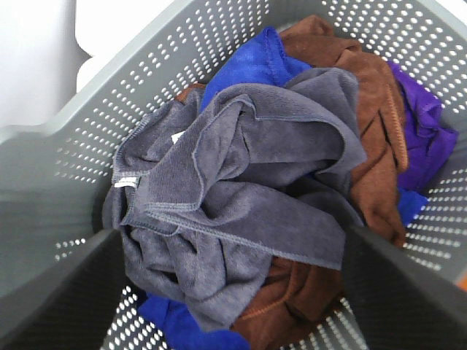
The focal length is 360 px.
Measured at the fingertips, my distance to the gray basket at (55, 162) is 220 millimeters.
